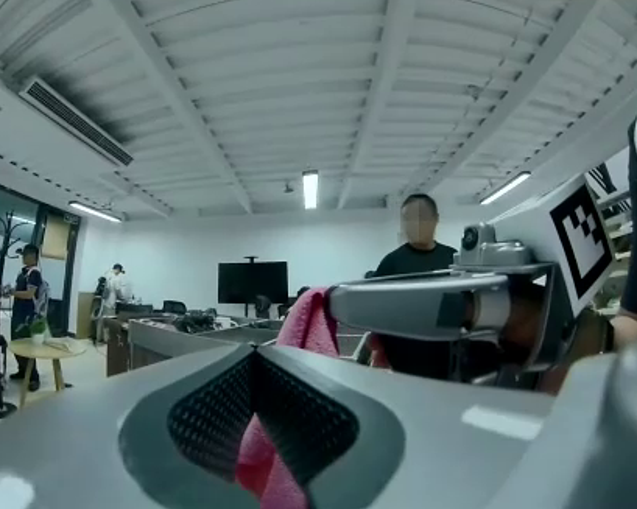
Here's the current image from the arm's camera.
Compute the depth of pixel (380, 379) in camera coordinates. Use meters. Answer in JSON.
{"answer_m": 0.081}
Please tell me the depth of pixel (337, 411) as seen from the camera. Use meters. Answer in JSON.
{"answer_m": 0.070}
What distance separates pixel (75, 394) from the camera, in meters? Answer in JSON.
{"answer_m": 0.044}
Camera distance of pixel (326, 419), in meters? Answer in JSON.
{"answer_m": 0.073}
